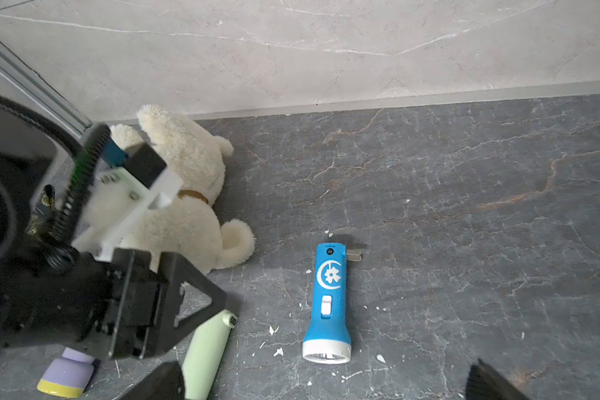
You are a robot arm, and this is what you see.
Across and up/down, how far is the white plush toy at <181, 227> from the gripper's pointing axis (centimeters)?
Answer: To line the gripper up with the white plush toy at <181, 227> in its own frame, it should move 17.3 cm left and 8.4 cm down.
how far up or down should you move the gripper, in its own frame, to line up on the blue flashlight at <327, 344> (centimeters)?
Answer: The up/down move of the end effector in its own frame that lines it up with the blue flashlight at <327, 344> is 14.0 cm down.
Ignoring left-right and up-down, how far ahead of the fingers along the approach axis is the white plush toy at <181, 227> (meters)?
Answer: The remaining forward travel before the fingers are even with the white plush toy at <181, 227> is 0.232 m.
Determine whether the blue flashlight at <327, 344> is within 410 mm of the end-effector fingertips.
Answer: yes
